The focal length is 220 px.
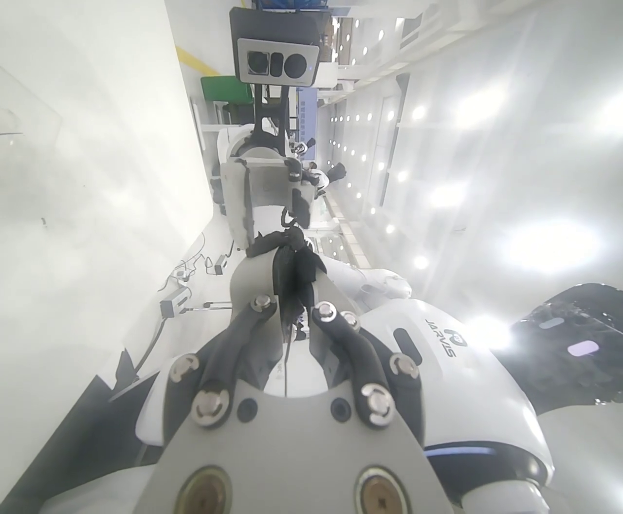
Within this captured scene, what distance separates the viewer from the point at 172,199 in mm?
533

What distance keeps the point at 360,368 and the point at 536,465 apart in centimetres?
42.9

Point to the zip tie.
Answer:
[292,278]

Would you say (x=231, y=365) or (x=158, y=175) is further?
(x=158, y=175)

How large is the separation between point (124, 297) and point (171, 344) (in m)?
1.51

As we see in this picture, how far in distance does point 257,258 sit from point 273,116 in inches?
7.13

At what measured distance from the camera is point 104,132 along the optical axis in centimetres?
34.6

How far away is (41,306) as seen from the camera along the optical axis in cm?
25.5

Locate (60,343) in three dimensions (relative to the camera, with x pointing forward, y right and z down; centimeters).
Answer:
(27.4, -30.1, 11.1)

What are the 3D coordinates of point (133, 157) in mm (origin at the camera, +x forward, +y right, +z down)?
(407, -312, -182)

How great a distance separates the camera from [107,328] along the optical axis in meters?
0.34

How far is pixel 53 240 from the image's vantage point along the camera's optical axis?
271mm

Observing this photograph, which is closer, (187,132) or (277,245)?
(277,245)

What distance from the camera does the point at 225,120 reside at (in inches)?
93.45

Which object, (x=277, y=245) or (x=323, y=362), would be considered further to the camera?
(x=277, y=245)

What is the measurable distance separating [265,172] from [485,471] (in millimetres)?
445

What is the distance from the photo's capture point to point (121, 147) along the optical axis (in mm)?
381

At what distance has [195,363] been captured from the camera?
72 millimetres
